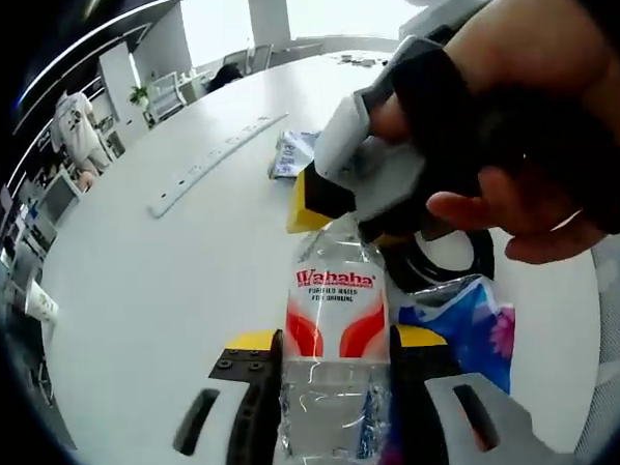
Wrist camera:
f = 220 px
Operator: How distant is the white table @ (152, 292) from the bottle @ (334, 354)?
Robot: ~19.3 centimeters
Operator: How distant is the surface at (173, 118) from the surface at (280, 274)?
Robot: ~75.8 centimeters
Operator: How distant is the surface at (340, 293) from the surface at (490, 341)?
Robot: ~10.3 centimeters
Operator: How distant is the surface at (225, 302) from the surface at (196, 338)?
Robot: ~3.9 centimeters
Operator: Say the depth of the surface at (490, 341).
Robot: ~8.5 centimeters
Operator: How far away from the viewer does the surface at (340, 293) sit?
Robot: ~8.8 centimeters
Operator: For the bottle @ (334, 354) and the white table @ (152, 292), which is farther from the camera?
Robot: the white table
